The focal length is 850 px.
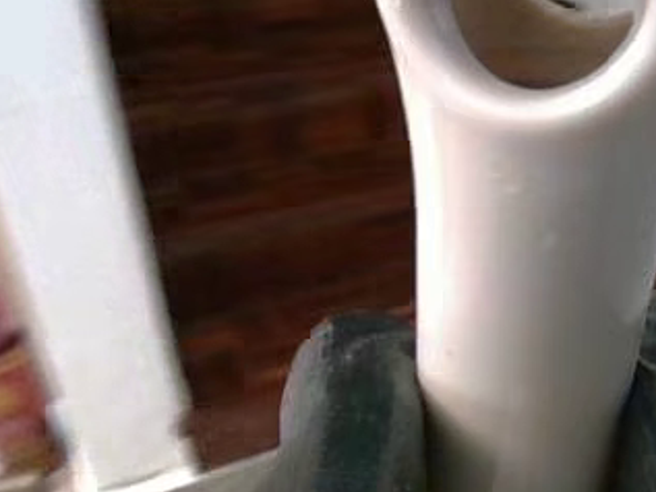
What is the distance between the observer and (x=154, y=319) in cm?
107.2

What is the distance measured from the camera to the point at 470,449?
0.255 feet

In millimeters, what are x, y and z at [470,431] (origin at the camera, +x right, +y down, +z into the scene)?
(13, 17, 77)

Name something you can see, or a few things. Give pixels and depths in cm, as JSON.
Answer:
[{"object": "broom handle", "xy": [537, 327], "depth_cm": 6.8}]

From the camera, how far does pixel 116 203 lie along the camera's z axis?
3.301 ft

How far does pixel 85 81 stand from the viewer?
957 mm

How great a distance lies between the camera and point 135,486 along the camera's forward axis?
3.812 ft

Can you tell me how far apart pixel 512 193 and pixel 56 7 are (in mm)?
946

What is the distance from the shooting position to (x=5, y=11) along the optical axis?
92.6 cm

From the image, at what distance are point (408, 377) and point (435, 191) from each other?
2.0cm

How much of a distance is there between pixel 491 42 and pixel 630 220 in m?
0.02

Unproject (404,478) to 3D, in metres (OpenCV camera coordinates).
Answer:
(0.006, 0.019, 0.067)

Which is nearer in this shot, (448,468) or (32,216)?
(448,468)

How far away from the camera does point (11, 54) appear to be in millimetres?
936

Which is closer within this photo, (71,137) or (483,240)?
(483,240)

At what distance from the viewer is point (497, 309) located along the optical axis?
69 millimetres

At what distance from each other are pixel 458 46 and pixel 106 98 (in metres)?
0.95

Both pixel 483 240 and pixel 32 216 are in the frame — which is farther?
pixel 32 216
